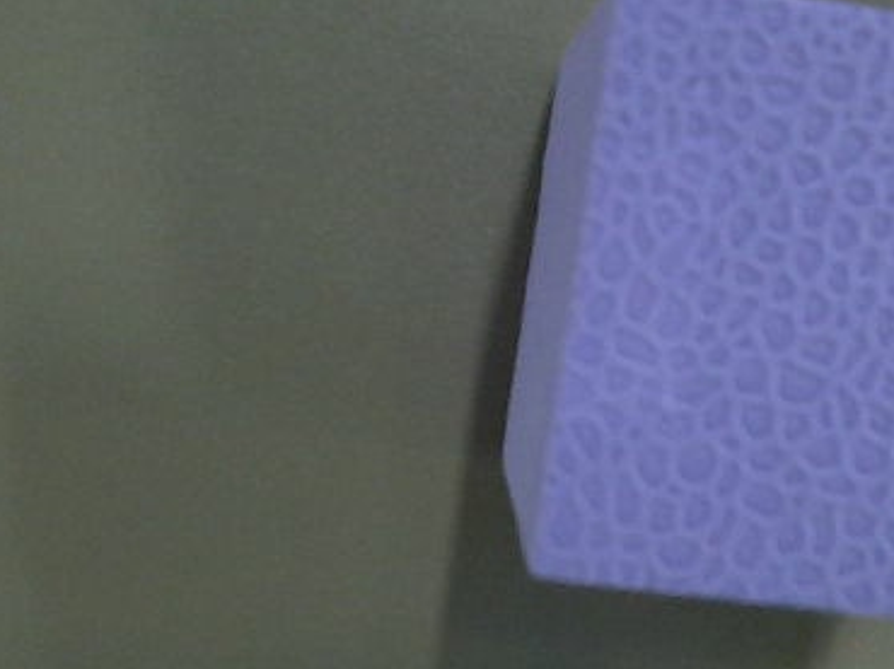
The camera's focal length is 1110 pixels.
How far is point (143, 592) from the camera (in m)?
0.171
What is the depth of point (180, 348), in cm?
16.6
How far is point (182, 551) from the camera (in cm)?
17.1
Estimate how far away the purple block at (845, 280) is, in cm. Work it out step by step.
True span ≈ 5.9 cm
Edge pixels: (790, 604), (892, 14)
Apparent span = √((892 − 790)² + (604 − 14)²) = 599 px
Depth = focal length × true span ÷ apparent span = 1110 × 5.9 ÷ 599 = 10.9 cm
